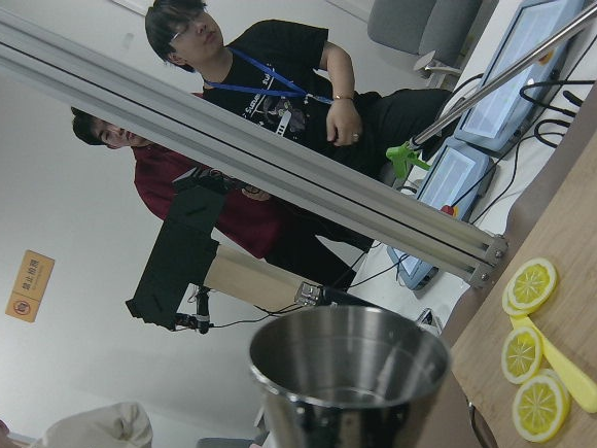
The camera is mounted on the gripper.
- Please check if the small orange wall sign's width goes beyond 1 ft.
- no
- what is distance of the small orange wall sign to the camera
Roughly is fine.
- 8 ft.
